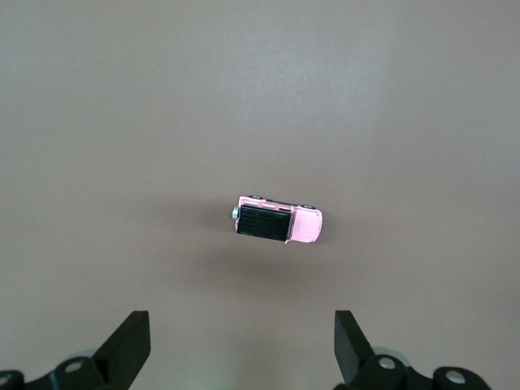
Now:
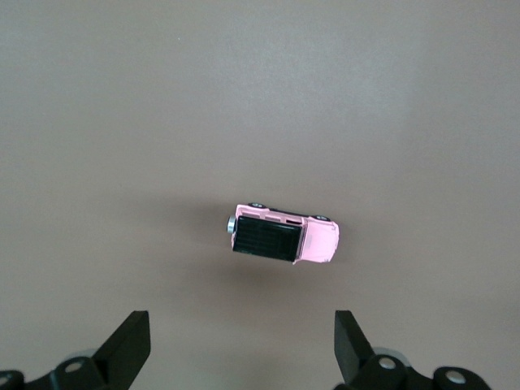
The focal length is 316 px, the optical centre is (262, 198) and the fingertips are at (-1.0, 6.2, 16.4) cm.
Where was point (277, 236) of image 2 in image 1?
[272, 220]
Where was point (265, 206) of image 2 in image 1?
[262, 198]
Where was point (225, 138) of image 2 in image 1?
[228, 143]
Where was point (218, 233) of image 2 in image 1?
[223, 221]
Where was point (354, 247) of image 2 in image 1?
[336, 230]
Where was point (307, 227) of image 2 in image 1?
[296, 214]
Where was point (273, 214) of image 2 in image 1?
[268, 204]
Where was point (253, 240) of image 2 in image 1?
[252, 224]
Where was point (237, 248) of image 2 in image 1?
[240, 230]
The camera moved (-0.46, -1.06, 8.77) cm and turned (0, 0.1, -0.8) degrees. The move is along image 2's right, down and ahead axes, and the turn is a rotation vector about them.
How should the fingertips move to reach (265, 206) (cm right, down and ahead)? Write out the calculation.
In image 1: (262, 198)
Lens distortion: small
Corrected for the turn = (262, 198) rotated by (0, -0.1, 0.8) degrees = (261, 198)
Shift in y = 198 - 206 = -8 px, too small to triangulate
Estimated depth ~ 38.7 cm
Right of the camera = (x - centre x) * depth / focal length = (265 - 262) * 38.7 / 316 = 0.4 cm
Down from the camera = (y - centre y) * depth / focal length = (206 - 198) * 38.7 / 316 = 1.0 cm
From the fingertips = (right, down, depth) - fingertips = (0.4, 1.0, 38.7) - (-1.0, 6.2, 16.4) = (1.4, -5.2, 22.3) cm
Between the fingers? no
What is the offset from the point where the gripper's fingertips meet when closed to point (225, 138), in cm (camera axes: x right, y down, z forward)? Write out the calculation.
In image 1: (228, 143)
Lens distortion: small
Corrected for the turn = (228, 143) rotated by (0, -0.1, 0.8) degrees = (228, 143)
Shift in y = 143 - 138 = 5 px, too small to triangulate
Estimated depth ~ 37.2 cm
Right of the camera = (x - centre x) * depth / focal length = (225 - 262) * 37.2 / 316 = -4.4 cm
Down from the camera = (y - centre y) * depth / focal length = (138 - 198) * 37.2 / 316 = -7.1 cm
From the fingertips = (right, down, depth) - fingertips = (-4.4, -7.1, 37.2) - (-1.0, 6.2, 16.4) = (-3.4, -13.3, 20.8) cm
Between the fingers? no
